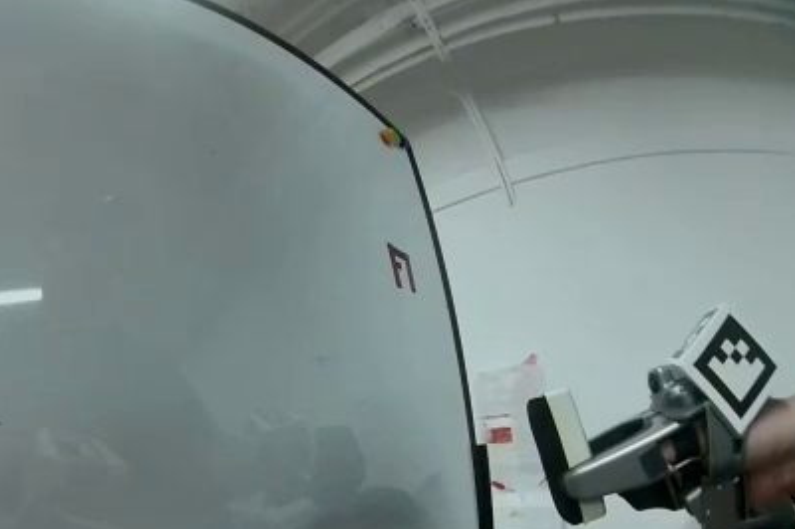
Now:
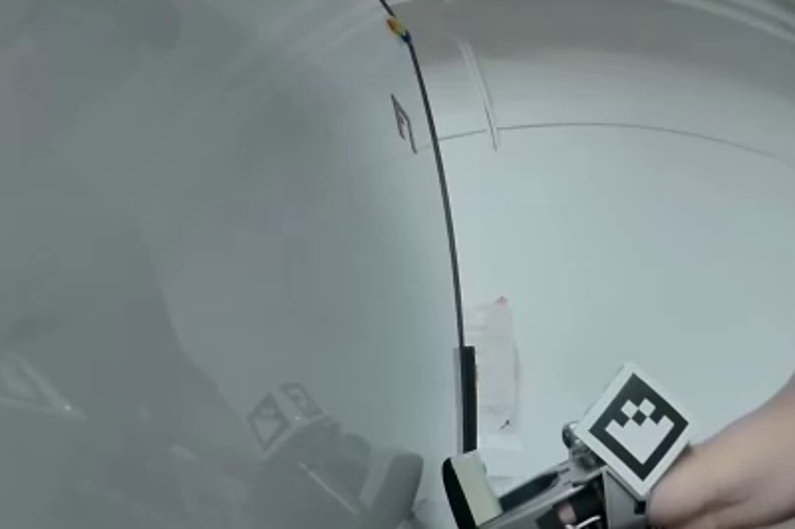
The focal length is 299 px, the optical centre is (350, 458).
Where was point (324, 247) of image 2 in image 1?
[324, 469]
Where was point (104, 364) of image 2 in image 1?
out of view
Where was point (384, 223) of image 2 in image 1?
[377, 404]
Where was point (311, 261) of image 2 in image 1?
[314, 488]
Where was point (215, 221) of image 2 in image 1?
[252, 504]
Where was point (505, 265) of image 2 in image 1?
[533, 321]
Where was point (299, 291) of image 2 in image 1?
[307, 514]
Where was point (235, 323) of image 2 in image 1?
out of view
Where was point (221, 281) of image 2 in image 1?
out of view
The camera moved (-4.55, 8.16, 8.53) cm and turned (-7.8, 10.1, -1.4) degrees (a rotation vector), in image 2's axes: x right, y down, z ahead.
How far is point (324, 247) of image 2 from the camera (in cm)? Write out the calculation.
Match in image 1: (324, 469)
Lens distortion: too large to triangulate
Estimated depth ≈ 13.0 cm
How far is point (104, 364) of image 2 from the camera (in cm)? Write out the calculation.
Match in image 1: out of view, so can't triangulate
Estimated depth ≈ 6.0 cm
